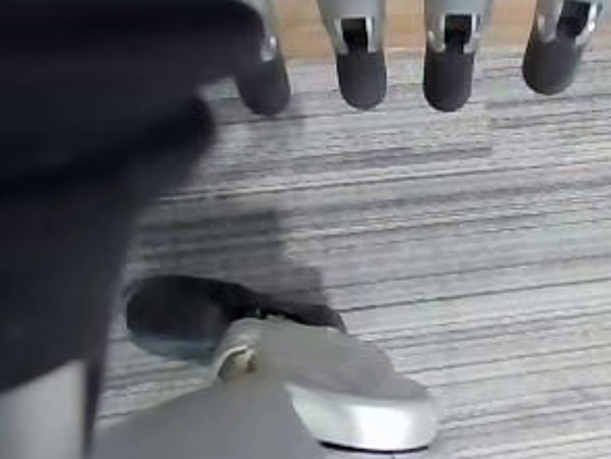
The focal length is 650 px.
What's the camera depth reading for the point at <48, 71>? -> Seen from the camera, the point at <48, 71> lies at a depth of 63 mm.
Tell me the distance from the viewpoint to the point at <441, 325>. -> From the look of it, the point at <441, 325> is 593 mm from the camera.
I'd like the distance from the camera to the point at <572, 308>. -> In this image, the depth of the point at <572, 308> is roughly 600 mm.
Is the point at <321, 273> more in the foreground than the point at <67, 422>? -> No.
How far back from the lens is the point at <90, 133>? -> In camera coordinates, the point at <90, 133> has a depth of 69 mm.
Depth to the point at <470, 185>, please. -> The distance from the camera to the point at <470, 185> is 591 mm.
